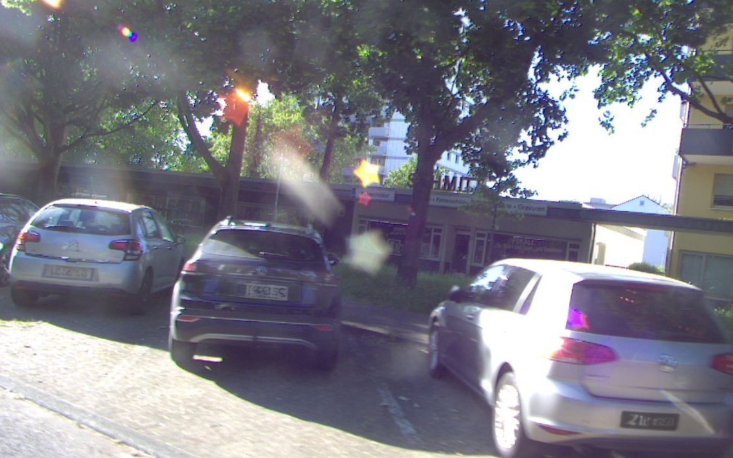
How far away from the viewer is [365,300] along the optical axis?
12780mm

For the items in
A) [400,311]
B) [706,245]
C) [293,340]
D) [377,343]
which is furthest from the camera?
[706,245]

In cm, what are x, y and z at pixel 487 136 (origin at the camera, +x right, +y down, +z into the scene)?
(360, -262, 1850)

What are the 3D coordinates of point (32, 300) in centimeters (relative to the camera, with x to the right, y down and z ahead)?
(-463, 98, 949)

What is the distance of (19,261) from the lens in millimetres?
8885

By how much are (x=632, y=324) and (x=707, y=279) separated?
79.3 feet

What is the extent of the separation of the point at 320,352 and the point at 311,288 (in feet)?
2.61

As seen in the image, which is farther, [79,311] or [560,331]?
[79,311]

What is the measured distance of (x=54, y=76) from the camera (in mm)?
22755

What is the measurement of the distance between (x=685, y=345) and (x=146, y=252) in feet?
24.9

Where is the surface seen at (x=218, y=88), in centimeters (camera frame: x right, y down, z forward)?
(-247, -230, 1133)

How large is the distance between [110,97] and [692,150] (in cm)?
2472

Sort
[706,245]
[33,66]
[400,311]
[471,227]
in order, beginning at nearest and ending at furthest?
[400,311], [33,66], [706,245], [471,227]

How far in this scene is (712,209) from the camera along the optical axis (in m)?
24.7

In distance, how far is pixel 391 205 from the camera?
31.7 meters

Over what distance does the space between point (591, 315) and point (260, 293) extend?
330 cm

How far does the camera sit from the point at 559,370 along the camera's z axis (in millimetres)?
4077

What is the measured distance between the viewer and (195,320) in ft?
20.4

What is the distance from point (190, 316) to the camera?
628 centimetres

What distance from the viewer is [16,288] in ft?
28.9

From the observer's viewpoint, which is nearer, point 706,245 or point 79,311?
point 79,311

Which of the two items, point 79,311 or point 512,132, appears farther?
point 512,132

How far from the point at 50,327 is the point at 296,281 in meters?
3.59
